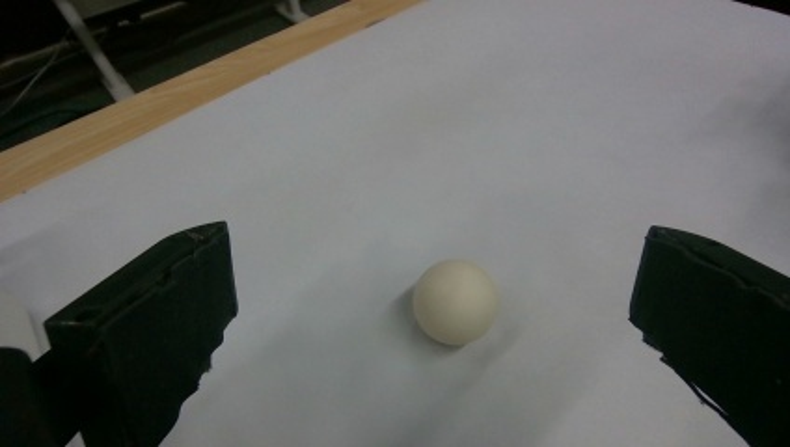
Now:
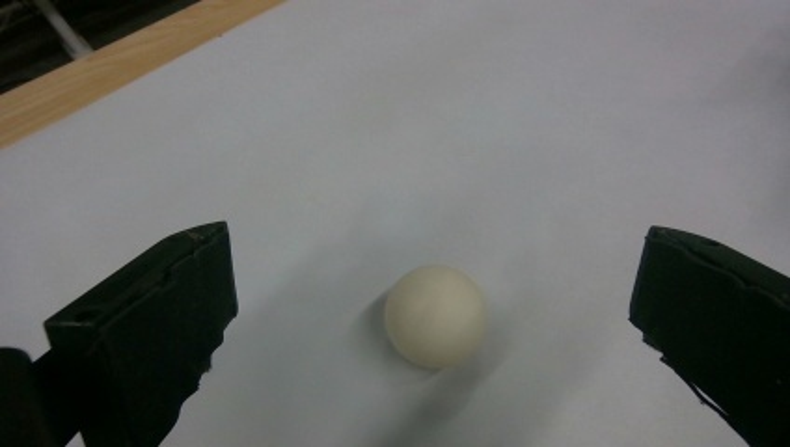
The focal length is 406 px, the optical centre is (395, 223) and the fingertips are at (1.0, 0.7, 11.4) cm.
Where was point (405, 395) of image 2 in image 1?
[427, 369]
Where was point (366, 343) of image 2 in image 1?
[395, 326]
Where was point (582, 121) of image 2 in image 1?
[585, 151]
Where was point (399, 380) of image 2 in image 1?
[423, 356]
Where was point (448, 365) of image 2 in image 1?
[467, 343]
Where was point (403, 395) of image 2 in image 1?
[425, 369]
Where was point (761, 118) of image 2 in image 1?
[743, 151]
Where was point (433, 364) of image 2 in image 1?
[454, 341]
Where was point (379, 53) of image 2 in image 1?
[405, 91]
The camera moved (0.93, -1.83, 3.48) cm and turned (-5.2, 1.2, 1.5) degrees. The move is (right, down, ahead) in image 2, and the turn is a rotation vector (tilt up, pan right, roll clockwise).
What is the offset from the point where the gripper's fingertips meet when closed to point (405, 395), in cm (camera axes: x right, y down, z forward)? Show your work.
Match in image 1: (427, 369)
Lens distortion: small
Corrected for the turn = (427, 369) rotated by (5.2, -1.2, -1.5) degrees = (421, 328)
Shift in y = 328 - 395 = -67 px
Pixels from centre = 328 - 223 = 105 px
Depth = (focal length · move down - pixels from centre · move ahead) / shift = (406 · (-1.83) - 105 · 3.48) / (-67) = (-742.98 - 365.4) / (-67) = -1108.38 / (-67) = 16.5 cm
Right of the camera = (x - centre x) · depth / focal length = (405 - 395) · 16.5 / 406 = 0.4 cm
Down from the camera = (y - centre y) · depth / focal length = (395 - 223) · 16.5 / 406 = 7.0 cm
Offset = (right, down, depth) - fingertips = (0.4, 7.0, 16.5) - (1.0, 0.7, 11.4) = (-0.6, 6.3, 5.1) cm
Between the fingers? no
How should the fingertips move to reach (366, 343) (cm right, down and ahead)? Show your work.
Match in image 1: (395, 326)
Lens distortion: small
Corrected for the turn = (395, 326) rotated by (5.2, -1.2, -1.5) degrees = (389, 288)
Shift in y = 288 - 343 = -55 px
Pixels from centre = 288 - 223 = 65 px
Depth = (focal length · move down - pixels from centre · move ahead) / shift = (406 · (-1.83) - 65 · 3.48) / (-55) = (-742.98 - 226.2) / (-55) = -969.18 / (-55) = 17.6 cm
Right of the camera = (x - centre x) · depth / focal length = (366 - 395) · 17.6 / 406 = -1.3 cm
Down from the camera = (y - centre y) · depth / focal length = (343 - 223) · 17.6 / 406 = 5.2 cm
Offset = (right, down, depth) - fingertips = (-1.3, 5.2, 17.6) - (1.0, 0.7, 11.4) = (-2.3, 4.5, 6.2) cm
Between the fingers? no
